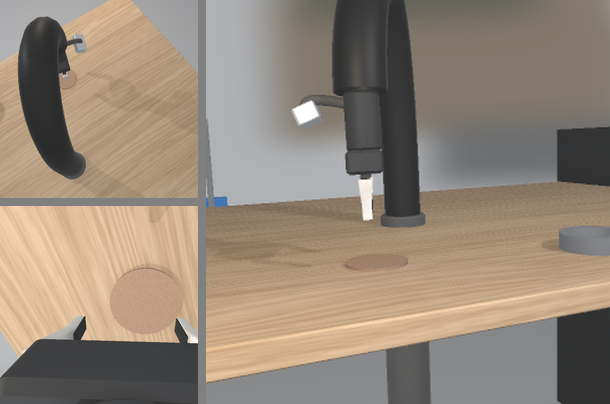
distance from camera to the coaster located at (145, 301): 189 mm.
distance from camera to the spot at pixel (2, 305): 243 mm.
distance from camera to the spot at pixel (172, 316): 188 mm.
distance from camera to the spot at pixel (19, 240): 201 mm.
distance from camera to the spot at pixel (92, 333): 229 mm.
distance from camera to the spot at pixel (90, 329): 227 mm.
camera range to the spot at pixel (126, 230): 169 mm.
